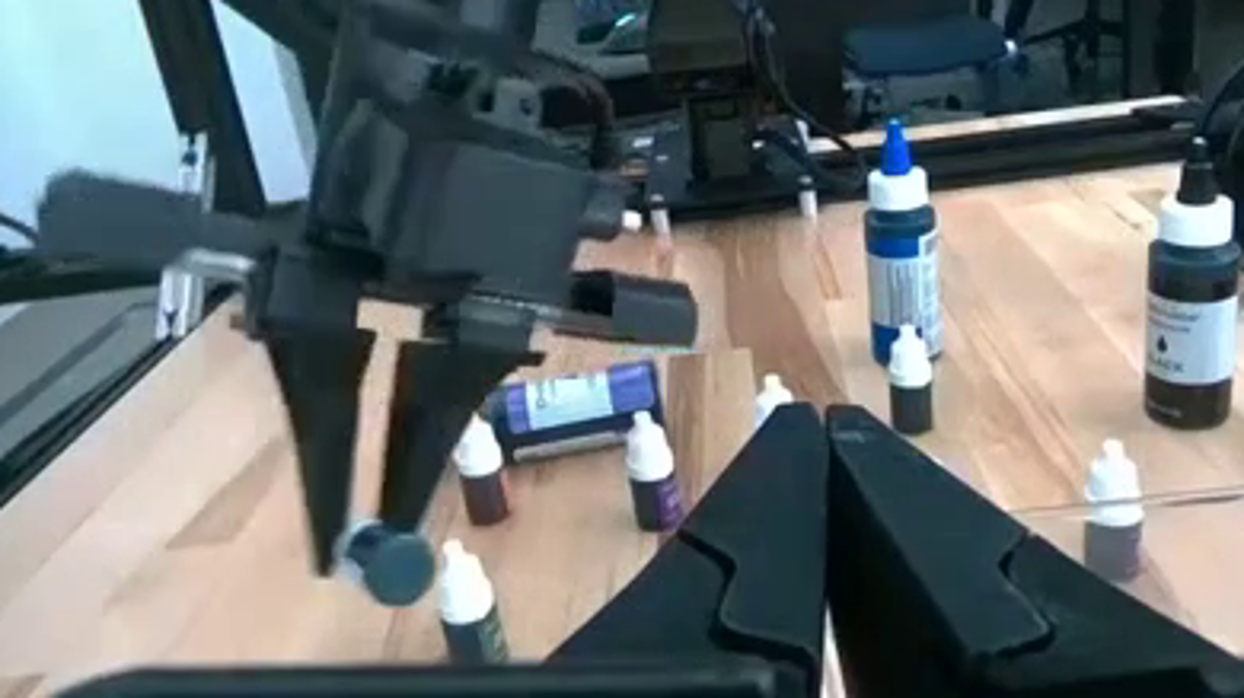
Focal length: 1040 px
How far away does the cap @ (645, 457) sit from the point where this was shot?
[A] 40.3cm
[B] 66.1cm
[A]
How long is it, the bottle @ (1194, 253)?
[A] 12.1cm
[B] 3.9cm
[C] 21.4cm
[D] 6.8cm
[A]
